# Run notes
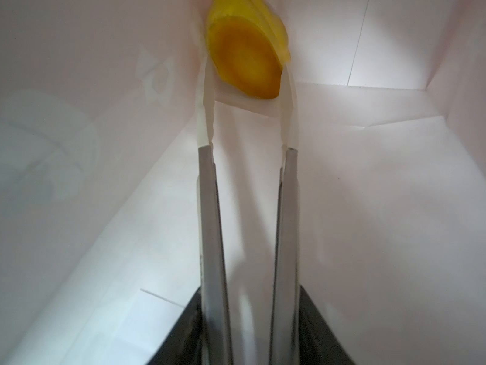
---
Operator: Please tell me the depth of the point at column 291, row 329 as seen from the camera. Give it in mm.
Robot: 70
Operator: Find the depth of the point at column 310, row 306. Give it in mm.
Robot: 72
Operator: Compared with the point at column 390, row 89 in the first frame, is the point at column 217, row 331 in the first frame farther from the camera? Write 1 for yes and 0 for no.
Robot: 0
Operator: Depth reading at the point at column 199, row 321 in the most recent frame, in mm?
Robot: 77
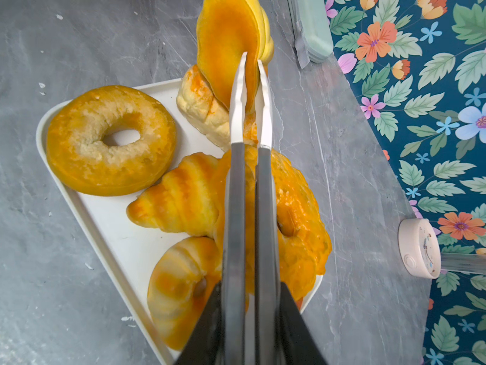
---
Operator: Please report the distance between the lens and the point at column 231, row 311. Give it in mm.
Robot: 71
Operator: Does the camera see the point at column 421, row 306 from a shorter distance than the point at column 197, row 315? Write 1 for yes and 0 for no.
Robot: 0
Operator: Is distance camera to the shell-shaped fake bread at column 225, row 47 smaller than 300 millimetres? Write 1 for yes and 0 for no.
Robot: 1
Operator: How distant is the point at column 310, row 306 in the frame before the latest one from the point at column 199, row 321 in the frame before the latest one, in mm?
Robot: 40
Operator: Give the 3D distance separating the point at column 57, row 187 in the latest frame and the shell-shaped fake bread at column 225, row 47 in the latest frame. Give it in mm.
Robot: 173
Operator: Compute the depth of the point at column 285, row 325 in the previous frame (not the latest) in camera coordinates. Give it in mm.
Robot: 72
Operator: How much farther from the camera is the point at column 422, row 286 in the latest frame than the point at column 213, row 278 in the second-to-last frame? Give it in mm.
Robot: 404
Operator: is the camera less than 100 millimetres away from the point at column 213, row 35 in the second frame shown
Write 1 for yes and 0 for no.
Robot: 0
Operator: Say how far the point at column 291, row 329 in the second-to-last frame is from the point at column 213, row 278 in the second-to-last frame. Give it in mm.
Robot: 31
